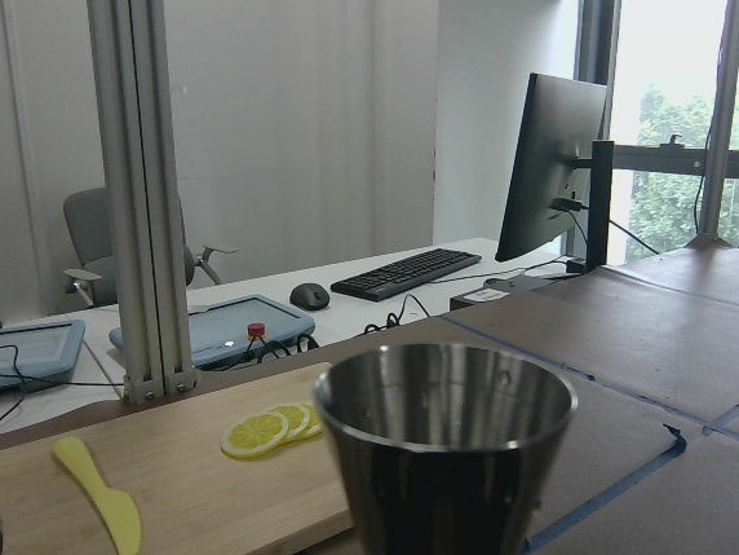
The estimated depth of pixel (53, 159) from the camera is 225 cm.
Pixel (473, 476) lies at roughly 12 cm from the camera.
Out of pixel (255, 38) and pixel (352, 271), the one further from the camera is pixel (255, 38).
